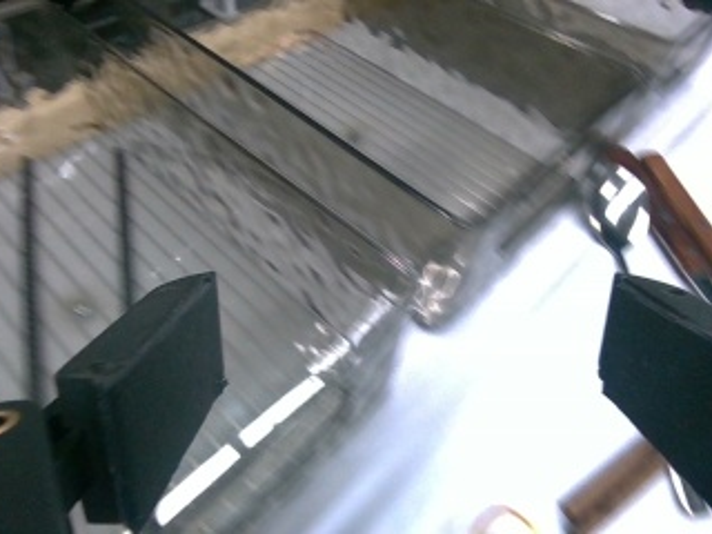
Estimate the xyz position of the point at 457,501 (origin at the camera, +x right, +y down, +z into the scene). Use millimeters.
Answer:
(39, 91, 185)

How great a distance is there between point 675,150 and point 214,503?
35.0 centimetres

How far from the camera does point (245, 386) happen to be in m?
0.207

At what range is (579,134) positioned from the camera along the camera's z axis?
0.674 feet

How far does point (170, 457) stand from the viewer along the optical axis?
0.076 metres

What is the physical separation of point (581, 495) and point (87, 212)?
0.886 ft

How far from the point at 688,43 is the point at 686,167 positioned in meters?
0.084

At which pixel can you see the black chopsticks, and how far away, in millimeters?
[30,261], 239 millimeters

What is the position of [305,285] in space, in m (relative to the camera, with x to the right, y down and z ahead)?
(-0.022, 0.008, 0.217)

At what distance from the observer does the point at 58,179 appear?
0.898 ft

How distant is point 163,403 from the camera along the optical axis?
2.93 inches

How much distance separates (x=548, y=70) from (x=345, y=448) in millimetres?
256

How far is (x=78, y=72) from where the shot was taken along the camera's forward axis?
10.89 inches

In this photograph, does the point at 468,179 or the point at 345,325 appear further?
the point at 468,179

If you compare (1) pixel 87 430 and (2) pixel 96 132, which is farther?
(2) pixel 96 132

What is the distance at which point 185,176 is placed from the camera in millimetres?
247

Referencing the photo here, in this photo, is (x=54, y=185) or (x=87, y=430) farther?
(x=54, y=185)

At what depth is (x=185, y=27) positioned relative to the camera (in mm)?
324
